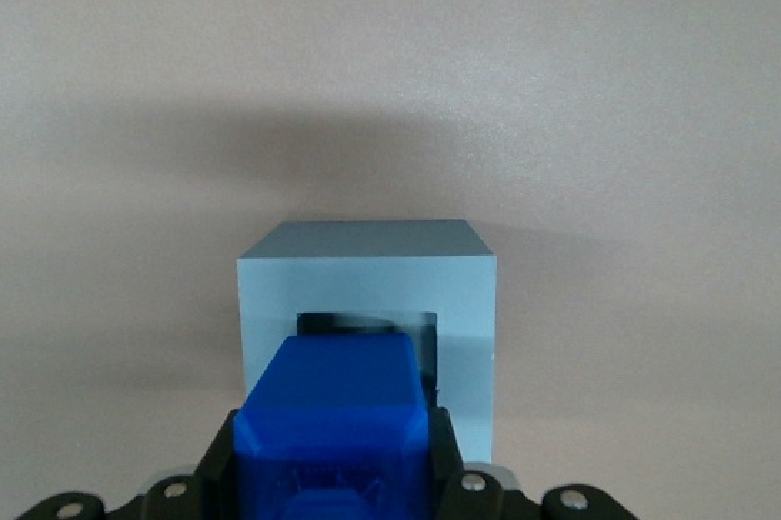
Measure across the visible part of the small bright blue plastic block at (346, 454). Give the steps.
Real span ≈ 4.4 cm
Endpoints: (237, 458), (427, 452)
Span in the image = √((427 − 237)² + (458 − 452)²) = 190 px
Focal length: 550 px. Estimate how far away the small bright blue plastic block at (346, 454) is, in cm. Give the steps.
Distance from the camera = focal length × real span ÷ span in the image = 550 × 4.4 ÷ 190 = 12.7 cm
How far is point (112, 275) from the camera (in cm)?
27.4
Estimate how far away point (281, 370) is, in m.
0.158
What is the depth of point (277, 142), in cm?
26.3
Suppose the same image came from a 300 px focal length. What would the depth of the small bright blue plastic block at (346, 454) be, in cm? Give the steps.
Distance from the camera = focal length × real span ÷ span in the image = 300 × 4.4 ÷ 190 = 6.9 cm
